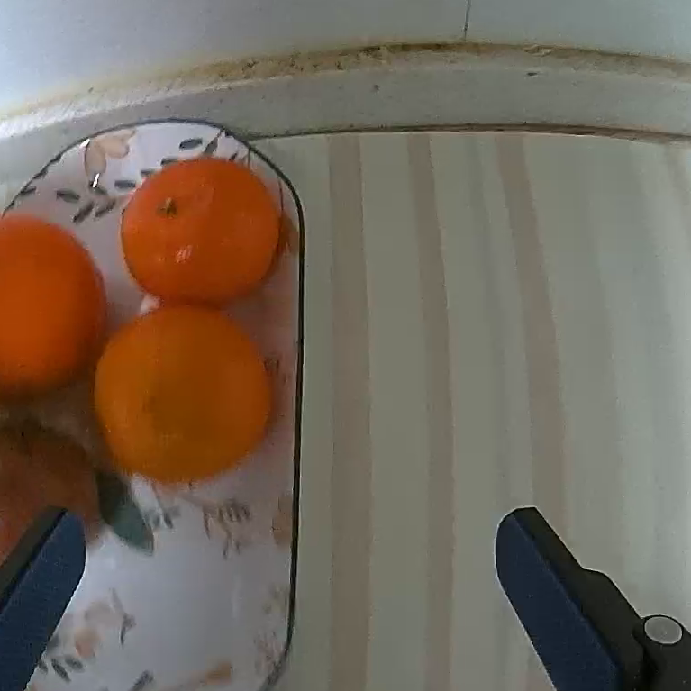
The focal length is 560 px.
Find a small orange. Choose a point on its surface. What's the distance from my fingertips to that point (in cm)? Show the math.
Where the fingertips would meet: pixel (293, 512), depth ≈ 12.9 cm
Small orange: pixel (184, 387), depth ≈ 17.6 cm
Forward = object depth - fingertip depth = 17.6 - 12.9 = 4.7 cm
Right of the fingertips ≈ -3.4 cm
Down from the fingertips ≈ -2.7 cm
Straight-line distance = √(forward² + right² + down²) = √(4.7² + (-3.4)² + (-2.7)²) = 6.4 cm
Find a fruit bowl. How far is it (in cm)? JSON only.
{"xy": [168, 644], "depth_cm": 20.3}
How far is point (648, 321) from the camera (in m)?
0.21
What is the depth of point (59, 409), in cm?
23.6
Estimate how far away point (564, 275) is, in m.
0.22
